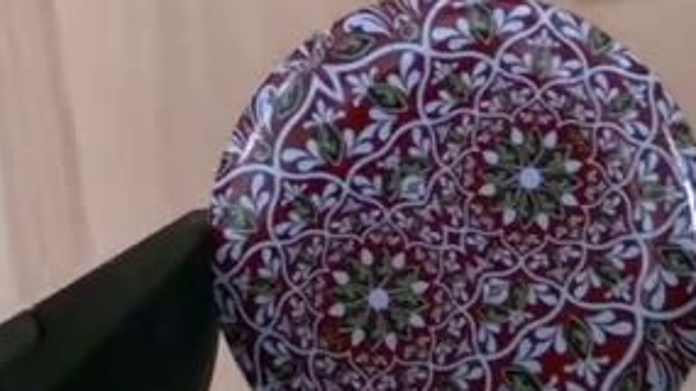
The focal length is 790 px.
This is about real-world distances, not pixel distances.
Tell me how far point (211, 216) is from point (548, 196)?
39 mm

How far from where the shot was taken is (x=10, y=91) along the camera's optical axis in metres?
0.220

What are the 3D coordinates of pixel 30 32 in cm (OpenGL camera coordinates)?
(-8.6, 4.4, -21.5)

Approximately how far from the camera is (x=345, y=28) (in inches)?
3.59

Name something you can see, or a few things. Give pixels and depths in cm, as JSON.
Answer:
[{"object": "round tin", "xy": [462, 240], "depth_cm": 9.2}]

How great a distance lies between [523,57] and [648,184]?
2.0cm

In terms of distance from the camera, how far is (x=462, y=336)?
9.3 centimetres

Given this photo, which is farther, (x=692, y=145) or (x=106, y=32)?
(x=106, y=32)

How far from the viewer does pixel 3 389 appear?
0.063 meters

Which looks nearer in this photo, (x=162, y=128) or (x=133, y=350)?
(x=133, y=350)

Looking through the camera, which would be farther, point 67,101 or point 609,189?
point 67,101

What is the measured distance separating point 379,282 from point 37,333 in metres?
0.038

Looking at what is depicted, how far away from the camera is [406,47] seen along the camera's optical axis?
9.1 centimetres

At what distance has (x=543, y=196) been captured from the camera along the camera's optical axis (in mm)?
90

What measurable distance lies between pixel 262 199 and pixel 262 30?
0.385ft

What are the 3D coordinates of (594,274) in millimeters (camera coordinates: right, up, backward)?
(28, -9, -90)

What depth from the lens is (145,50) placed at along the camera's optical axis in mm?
210

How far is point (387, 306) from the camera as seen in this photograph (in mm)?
94
